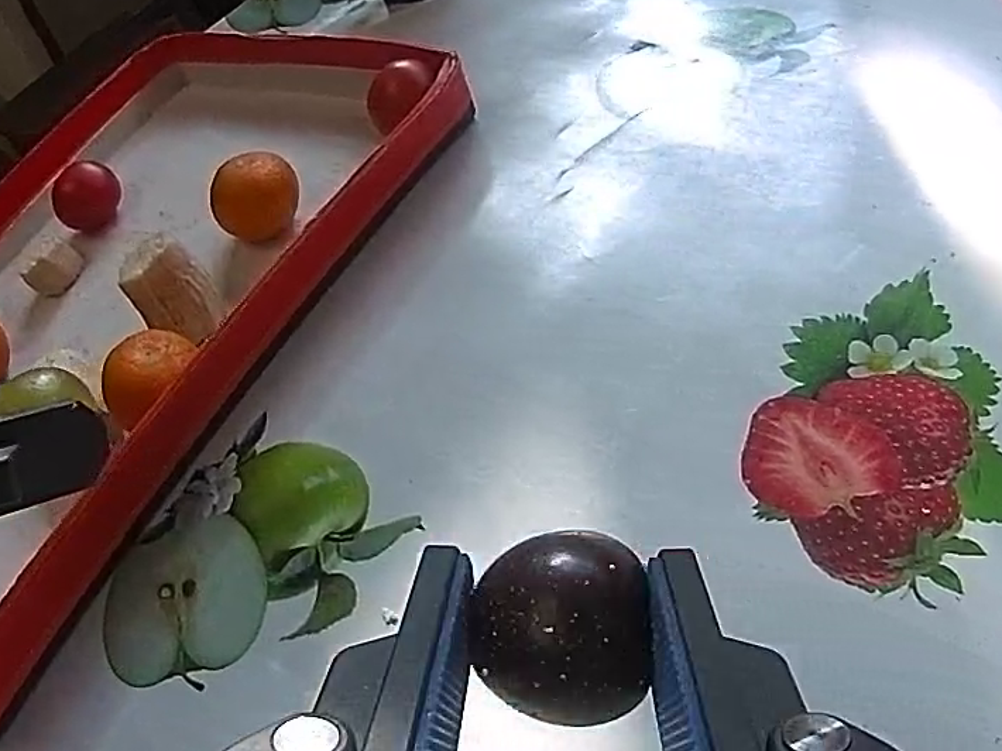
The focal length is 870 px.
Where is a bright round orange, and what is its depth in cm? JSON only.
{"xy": [250, 196], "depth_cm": 30.1}
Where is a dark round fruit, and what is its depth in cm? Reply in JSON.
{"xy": [556, 616], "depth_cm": 10.9}
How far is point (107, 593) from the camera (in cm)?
23.1
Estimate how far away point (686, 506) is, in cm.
20.6
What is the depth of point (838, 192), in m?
0.265
